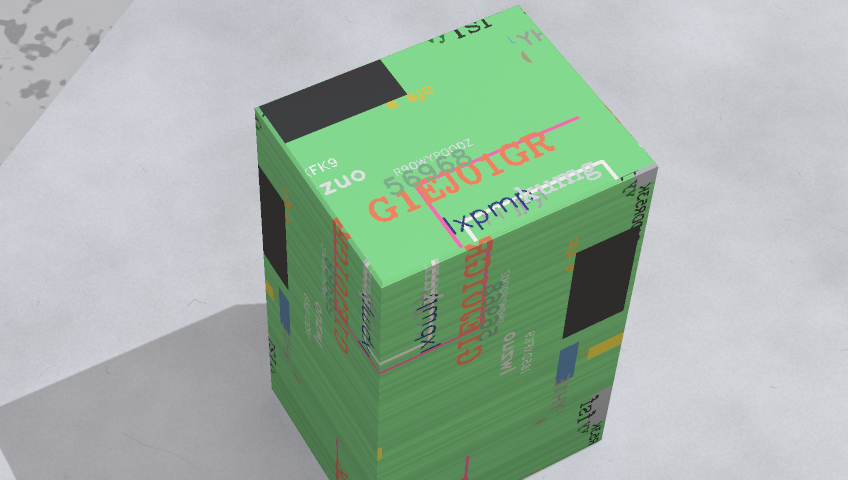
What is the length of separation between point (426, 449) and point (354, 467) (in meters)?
0.02

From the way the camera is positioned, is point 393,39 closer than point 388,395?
No

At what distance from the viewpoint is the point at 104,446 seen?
19.56 inches

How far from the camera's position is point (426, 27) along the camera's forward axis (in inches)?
23.86

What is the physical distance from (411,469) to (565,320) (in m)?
0.06

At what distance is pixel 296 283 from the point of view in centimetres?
44.4

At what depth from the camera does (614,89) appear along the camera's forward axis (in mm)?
591

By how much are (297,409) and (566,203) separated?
0.13 meters

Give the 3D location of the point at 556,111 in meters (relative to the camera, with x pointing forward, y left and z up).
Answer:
(0.419, -0.032, 0.031)

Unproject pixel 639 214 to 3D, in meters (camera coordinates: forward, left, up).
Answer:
(0.422, -0.052, 0.006)

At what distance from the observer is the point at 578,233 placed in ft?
1.35

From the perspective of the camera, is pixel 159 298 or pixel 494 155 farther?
pixel 159 298

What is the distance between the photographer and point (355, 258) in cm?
39.3

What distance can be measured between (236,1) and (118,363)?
15.5cm

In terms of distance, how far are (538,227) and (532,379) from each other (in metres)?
0.07

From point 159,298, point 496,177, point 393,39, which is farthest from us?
point 393,39

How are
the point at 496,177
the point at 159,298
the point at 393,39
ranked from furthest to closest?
1. the point at 393,39
2. the point at 159,298
3. the point at 496,177

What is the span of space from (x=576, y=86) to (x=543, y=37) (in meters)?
0.02

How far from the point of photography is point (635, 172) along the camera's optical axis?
0.41 metres

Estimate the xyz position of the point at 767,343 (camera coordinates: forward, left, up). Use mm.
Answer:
(527, -103, -31)

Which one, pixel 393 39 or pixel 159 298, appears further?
pixel 393 39

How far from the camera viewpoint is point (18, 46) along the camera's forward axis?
59.5cm

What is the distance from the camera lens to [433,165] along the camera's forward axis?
407mm
